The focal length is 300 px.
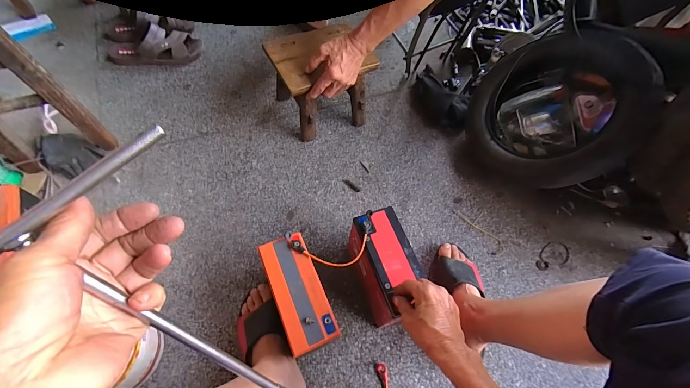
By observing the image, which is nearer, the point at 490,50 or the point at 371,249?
the point at 371,249

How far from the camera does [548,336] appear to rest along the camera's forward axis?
0.374m

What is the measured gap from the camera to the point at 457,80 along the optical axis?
1015 millimetres

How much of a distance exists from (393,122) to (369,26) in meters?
0.335

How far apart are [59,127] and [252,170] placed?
0.536 m

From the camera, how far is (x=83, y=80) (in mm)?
930

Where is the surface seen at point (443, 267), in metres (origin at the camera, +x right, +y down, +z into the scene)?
(0.207, 0.154, 0.636)

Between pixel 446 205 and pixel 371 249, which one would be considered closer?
pixel 371 249

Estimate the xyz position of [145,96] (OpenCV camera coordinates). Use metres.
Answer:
(-0.594, -0.291, 0.905)

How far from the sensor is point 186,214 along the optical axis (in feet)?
2.324

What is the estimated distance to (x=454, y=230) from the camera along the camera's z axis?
737mm

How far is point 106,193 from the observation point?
2.381 ft

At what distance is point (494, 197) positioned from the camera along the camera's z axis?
79.2 cm

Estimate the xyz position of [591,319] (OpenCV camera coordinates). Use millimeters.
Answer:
(254, 129, 313)

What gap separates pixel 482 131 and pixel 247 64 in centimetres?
76.3

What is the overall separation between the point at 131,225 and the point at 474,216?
728mm

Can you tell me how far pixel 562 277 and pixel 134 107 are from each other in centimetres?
120.9

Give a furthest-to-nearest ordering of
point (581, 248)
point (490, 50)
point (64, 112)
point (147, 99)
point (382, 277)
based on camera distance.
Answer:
point (490, 50)
point (147, 99)
point (581, 248)
point (64, 112)
point (382, 277)

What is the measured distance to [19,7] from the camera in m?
1.039

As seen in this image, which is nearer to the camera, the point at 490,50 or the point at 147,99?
the point at 147,99

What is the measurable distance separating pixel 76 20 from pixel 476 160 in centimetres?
145.3

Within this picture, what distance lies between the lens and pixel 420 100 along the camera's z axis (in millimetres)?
933

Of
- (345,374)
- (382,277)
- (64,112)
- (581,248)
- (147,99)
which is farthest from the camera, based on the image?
(147,99)
